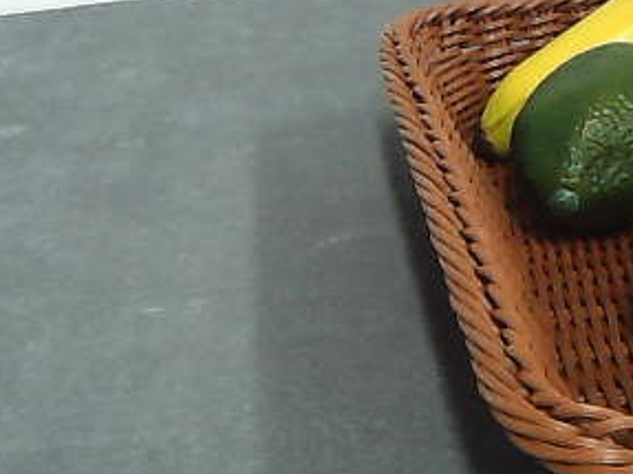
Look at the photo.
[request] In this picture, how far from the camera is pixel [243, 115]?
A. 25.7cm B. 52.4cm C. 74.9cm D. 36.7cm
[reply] B. 52.4cm
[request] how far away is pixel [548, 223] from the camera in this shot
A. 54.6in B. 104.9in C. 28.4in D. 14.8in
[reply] D. 14.8in
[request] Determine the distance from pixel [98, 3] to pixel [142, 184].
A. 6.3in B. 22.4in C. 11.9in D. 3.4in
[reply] C. 11.9in
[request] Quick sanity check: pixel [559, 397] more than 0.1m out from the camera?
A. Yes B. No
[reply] A. Yes
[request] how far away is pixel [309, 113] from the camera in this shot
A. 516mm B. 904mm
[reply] A. 516mm
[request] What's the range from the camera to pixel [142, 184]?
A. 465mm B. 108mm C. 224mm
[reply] A. 465mm
